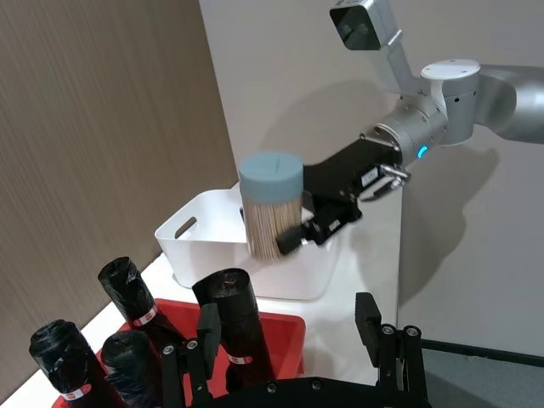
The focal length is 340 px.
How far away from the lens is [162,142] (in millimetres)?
745

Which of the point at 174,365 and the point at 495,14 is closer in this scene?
the point at 174,365

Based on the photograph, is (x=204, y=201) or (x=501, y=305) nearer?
(x=204, y=201)

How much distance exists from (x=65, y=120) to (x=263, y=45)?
1.749 feet

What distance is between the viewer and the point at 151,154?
0.71 metres

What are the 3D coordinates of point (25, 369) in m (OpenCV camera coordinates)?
(-0.358, 0.245, 0.478)

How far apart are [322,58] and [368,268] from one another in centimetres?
53.8

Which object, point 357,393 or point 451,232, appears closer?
point 357,393

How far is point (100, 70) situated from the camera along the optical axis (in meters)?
0.59

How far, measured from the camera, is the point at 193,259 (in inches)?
22.09

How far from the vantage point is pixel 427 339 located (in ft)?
3.83

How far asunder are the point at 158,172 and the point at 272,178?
0.55 metres

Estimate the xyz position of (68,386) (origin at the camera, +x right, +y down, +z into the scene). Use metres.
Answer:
(-0.198, 0.180, 0.320)

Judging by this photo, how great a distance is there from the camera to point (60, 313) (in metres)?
0.53

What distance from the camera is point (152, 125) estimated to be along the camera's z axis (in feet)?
2.34

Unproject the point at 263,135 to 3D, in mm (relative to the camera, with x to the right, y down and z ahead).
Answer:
(-30, -188, 983)

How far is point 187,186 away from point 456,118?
2.056 feet

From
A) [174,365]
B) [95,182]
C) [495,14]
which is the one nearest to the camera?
[174,365]

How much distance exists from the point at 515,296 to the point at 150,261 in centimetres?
104.2

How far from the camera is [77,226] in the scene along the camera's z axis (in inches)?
21.81

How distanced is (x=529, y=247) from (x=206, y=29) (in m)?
1.07

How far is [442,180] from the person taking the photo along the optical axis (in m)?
0.90

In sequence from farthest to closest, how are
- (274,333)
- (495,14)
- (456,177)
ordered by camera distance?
(456,177), (495,14), (274,333)
